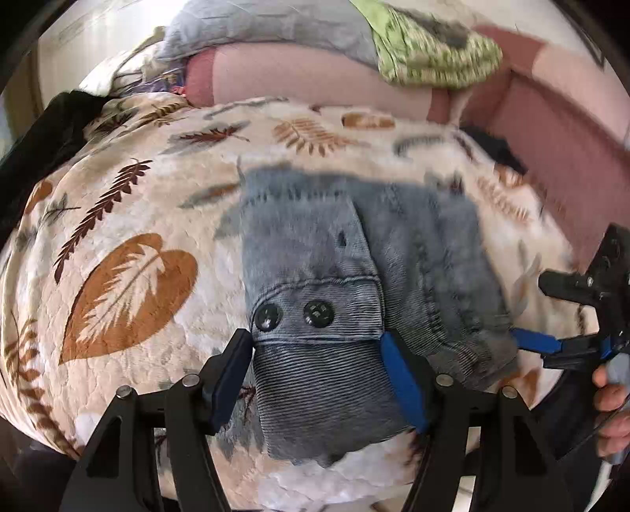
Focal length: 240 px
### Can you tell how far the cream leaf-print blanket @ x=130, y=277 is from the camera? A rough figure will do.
Approx. 7 inches

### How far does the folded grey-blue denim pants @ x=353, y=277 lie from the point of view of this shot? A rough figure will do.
Approx. 5 inches

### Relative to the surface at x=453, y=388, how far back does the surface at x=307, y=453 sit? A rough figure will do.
Approx. 1 inch

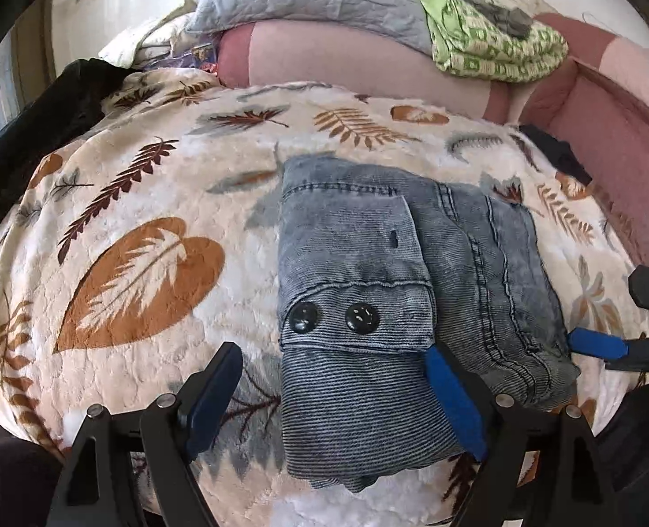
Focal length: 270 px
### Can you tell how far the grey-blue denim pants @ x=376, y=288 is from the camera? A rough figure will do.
Approx. 5 inches

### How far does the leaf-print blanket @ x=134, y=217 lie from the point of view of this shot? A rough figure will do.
Approx. 8 inches

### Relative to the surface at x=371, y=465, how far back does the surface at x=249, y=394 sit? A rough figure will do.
Approx. 2 inches

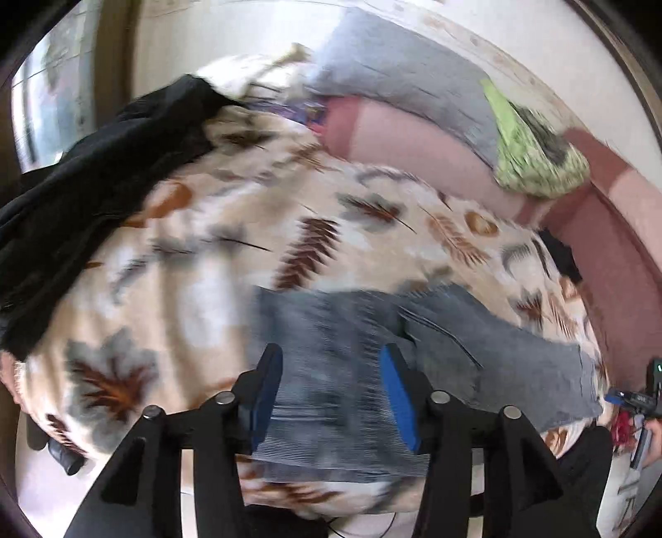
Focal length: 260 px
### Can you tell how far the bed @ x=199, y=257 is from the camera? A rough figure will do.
Approx. 11 inches

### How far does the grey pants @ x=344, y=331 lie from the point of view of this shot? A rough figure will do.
Approx. 9 inches

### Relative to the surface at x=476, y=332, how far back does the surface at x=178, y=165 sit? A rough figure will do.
Approx. 2 inches

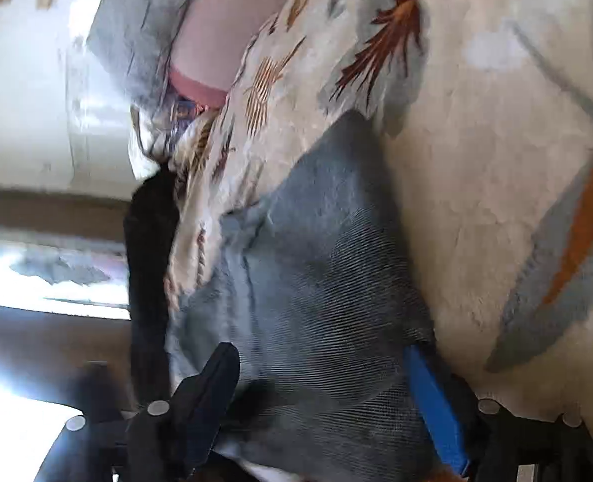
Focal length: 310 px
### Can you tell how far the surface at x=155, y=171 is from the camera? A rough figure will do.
Approx. 36 inches

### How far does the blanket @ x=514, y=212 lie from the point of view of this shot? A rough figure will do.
Approx. 3 inches

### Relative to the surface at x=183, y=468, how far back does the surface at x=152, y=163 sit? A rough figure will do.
Approx. 32 inches

